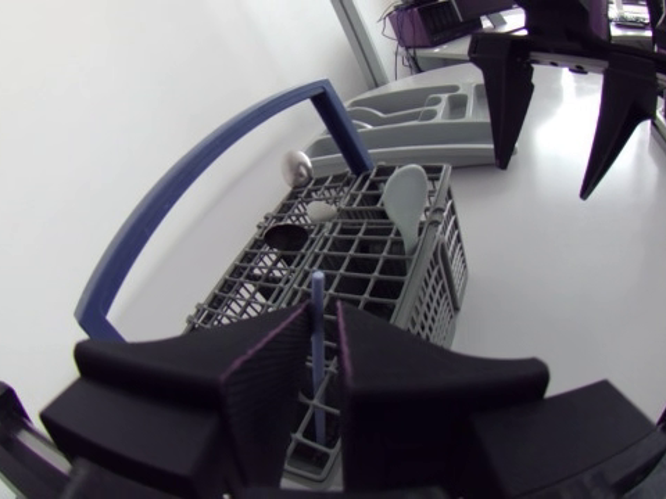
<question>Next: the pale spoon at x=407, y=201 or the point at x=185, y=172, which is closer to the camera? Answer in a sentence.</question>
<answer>Comparing the pale spoon at x=407, y=201 with the point at x=185, y=172, the nearer to the camera is the point at x=185, y=172.</answer>
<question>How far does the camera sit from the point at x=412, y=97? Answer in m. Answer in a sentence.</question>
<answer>Measured from the camera, the point at x=412, y=97 is 0.601 m away.</answer>
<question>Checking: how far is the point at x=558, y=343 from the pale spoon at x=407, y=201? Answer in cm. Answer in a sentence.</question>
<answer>As the crow flies, the point at x=558, y=343 to the pale spoon at x=407, y=201 is 17.5 cm.</answer>
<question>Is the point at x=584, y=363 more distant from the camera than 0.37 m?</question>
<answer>No</answer>
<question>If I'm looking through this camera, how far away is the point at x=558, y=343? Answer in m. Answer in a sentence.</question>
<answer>Along the camera's viewing axis, the point at x=558, y=343 is 0.192 m out.</answer>
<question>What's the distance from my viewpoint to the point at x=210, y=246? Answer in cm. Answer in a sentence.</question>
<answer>The estimated depth of the point at x=210, y=246 from the camera is 56.4 cm.</answer>
